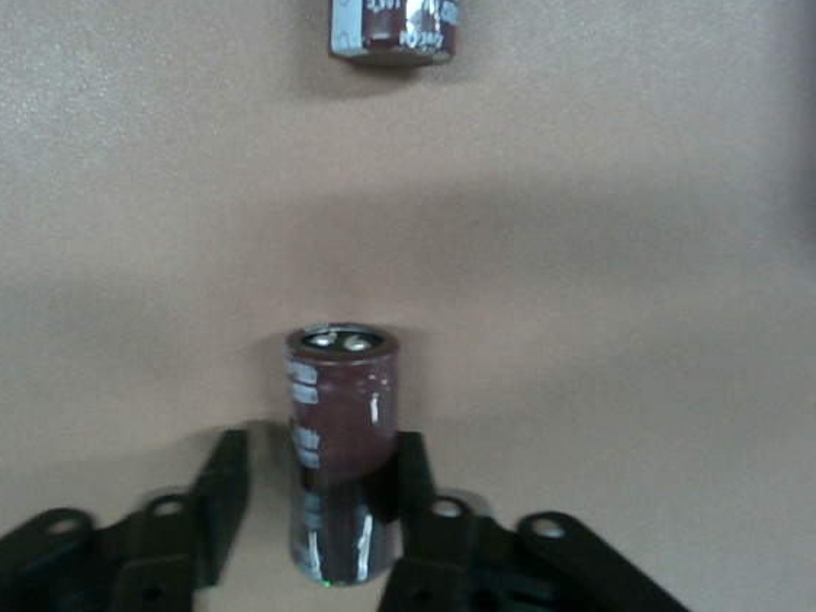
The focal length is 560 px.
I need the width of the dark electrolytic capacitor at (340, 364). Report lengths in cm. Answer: 2.5 cm
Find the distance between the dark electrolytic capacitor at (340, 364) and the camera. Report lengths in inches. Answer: 5.2 in
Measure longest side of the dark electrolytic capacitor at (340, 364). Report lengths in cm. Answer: 6.5 cm
